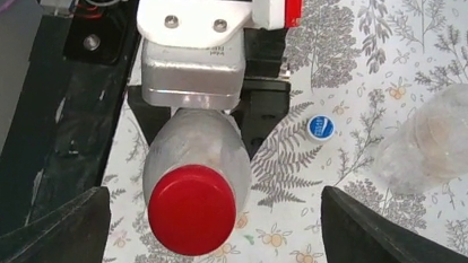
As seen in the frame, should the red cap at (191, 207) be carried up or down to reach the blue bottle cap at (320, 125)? up
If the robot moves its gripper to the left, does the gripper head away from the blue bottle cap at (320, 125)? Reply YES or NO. YES.
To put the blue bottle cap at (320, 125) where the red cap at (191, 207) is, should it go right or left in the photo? left
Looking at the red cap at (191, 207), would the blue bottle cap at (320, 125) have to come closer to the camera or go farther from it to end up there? closer
